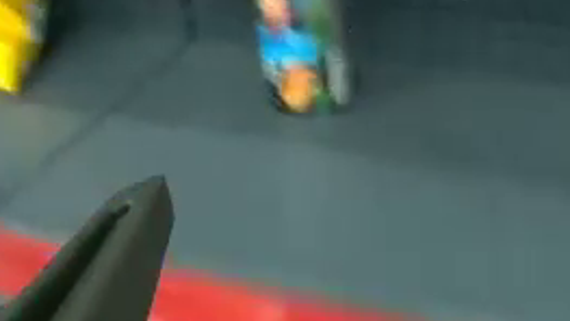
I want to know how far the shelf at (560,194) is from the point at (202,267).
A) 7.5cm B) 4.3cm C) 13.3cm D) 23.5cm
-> D
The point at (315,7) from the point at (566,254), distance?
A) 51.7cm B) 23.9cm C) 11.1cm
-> B
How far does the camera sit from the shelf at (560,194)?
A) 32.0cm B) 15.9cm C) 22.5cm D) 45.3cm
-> D
